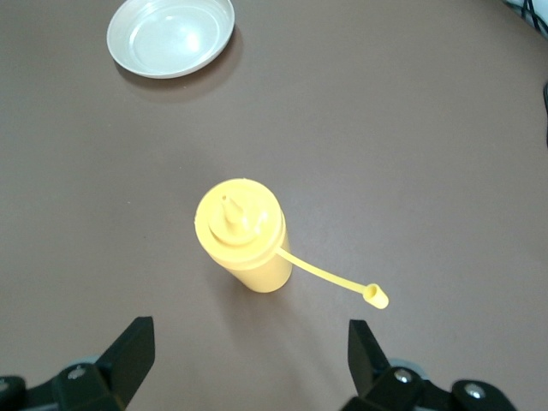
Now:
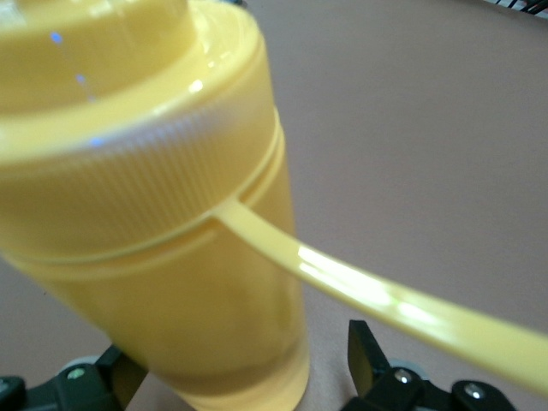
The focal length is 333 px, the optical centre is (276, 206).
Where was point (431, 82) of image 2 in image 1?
[365, 58]
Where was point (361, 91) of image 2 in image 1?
[315, 67]
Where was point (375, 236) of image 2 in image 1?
[321, 189]
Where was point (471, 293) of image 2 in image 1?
[366, 218]
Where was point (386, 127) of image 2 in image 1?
[331, 104]
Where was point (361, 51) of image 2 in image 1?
[315, 17]
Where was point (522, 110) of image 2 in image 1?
[418, 89]
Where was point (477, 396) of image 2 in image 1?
on the gripper
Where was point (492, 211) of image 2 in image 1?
[384, 170]
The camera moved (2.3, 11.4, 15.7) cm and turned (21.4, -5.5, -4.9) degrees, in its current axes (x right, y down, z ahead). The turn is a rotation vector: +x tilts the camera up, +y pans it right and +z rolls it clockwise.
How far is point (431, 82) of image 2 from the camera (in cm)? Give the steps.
Same point in image 1: (365, 58)
Lens distortion: small
Corrected for the turn = (365, 58) rotated by (-21.4, 5.5, 4.9) degrees = (398, 198)
Shift in y = 198 - 82 = 116 px
Pixels from centre = 198 - 206 = -8 px
Depth = (focal length × move down - pixels from centre × move ahead) / shift = (333 × 11.4 - (-8) × 15.7) / 116 = (3796.2 - (-125.6)) / 116 = 3921.8 / 116 = 33.8 cm
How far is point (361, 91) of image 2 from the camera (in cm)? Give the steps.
Same point in image 1: (315, 67)
Lens distortion: small
Corrected for the turn = (315, 67) rotated by (-21.4, 5.5, 4.9) degrees = (350, 202)
Shift in y = 202 - 91 = 111 px
Pixels from centre = 202 - 206 = -4 px
Depth = (focal length × move down - pixels from centre × move ahead) / shift = (333 × 11.4 - (-4) × 15.7) / 111 = (3796.2 - (-62.8)) / 111 = 3859 / 111 = 34.8 cm
